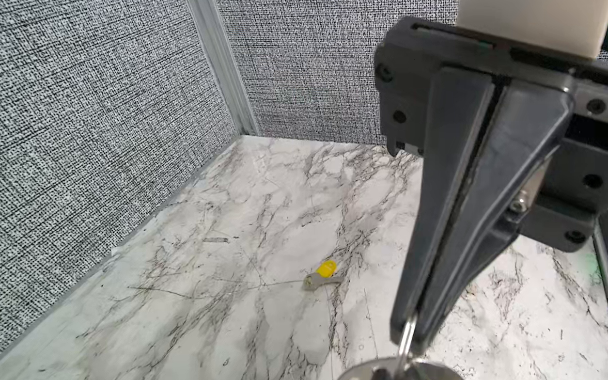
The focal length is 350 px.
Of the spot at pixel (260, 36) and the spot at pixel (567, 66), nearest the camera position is the spot at pixel (567, 66).
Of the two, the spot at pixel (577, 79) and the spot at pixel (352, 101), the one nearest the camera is the spot at pixel (577, 79).
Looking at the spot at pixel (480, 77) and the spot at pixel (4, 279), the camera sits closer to the spot at pixel (480, 77).
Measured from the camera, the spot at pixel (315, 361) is 39.4 centimetres away.
